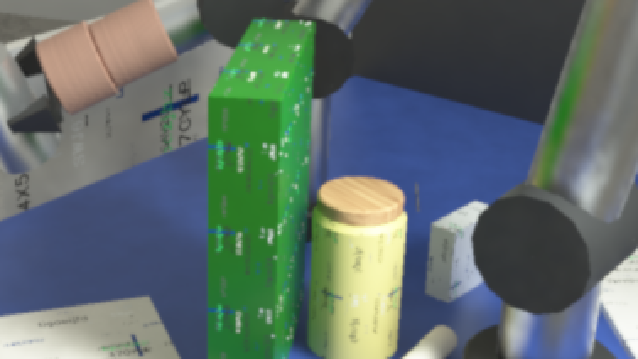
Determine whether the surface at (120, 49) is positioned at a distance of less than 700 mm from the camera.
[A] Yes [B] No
B
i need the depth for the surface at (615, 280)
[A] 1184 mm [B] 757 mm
A
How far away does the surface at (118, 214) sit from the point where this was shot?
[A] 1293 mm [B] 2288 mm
A
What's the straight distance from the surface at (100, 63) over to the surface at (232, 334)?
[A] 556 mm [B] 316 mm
B
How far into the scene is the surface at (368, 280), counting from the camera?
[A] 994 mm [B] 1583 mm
A
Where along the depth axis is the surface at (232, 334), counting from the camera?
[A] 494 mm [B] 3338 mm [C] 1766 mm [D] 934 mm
D
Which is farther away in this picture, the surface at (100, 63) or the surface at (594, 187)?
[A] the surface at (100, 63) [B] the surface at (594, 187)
A
